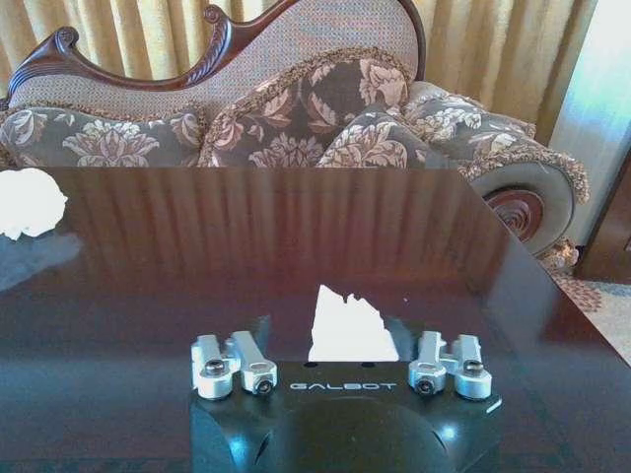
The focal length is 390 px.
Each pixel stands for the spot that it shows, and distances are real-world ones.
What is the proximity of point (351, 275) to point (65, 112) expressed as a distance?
1.459 m

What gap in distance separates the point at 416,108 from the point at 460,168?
485 millimetres

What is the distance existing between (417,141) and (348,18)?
743 mm

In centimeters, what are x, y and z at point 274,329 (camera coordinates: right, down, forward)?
(-2.4, 6.0, 25.9)

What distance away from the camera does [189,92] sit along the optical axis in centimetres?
151.9

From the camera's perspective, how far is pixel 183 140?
1412mm

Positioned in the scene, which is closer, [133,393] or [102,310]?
[133,393]

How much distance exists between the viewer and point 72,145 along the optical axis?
1.340 m

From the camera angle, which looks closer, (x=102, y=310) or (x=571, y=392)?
(x=571, y=392)

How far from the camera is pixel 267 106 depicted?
1321mm

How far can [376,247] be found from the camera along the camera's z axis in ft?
1.123

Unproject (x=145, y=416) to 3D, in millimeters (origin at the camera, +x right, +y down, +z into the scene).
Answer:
(-89, 95, 206)

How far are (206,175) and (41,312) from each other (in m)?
0.244

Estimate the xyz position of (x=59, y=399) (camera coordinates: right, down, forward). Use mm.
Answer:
(-140, 89, 213)

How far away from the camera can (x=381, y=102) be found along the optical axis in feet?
4.217

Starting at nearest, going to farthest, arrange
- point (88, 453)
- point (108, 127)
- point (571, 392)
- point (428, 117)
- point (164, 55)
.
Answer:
1. point (88, 453)
2. point (571, 392)
3. point (428, 117)
4. point (108, 127)
5. point (164, 55)

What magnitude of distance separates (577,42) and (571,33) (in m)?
0.064

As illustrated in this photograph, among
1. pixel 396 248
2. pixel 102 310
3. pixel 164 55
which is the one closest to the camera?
pixel 102 310

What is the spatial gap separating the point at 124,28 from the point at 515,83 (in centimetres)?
205.3

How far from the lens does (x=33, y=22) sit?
1867 mm

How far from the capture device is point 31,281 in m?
0.297

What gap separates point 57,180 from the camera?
0.448m

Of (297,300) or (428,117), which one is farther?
(428,117)
